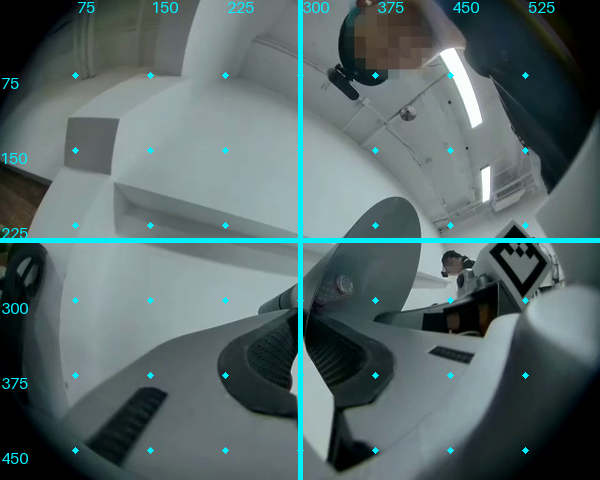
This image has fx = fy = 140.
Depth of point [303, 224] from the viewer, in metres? 0.623m
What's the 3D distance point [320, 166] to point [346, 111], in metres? 1.074m
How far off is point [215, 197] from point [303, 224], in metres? 0.372m
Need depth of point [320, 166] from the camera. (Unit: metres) 0.886m
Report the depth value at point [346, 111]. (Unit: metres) 1.225m
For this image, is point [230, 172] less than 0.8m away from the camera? Yes
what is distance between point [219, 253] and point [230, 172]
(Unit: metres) 0.344m
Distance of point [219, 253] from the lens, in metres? 0.541m
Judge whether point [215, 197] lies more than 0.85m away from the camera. No
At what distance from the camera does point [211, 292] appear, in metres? 0.475m
